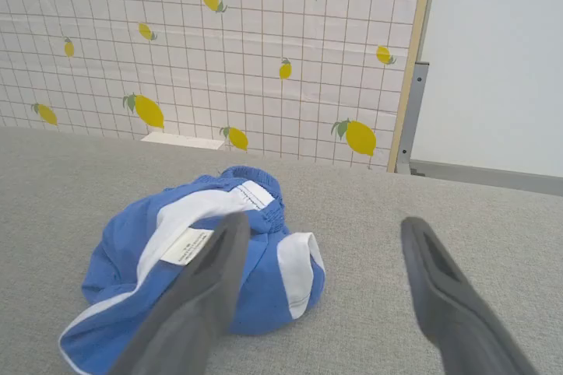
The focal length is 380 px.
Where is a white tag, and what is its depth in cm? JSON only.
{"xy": [177, 250], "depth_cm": 22.4}
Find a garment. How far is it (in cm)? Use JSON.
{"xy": [215, 198], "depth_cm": 26.2}
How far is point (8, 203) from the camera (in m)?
0.380
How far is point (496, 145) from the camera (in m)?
1.148
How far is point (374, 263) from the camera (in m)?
0.339
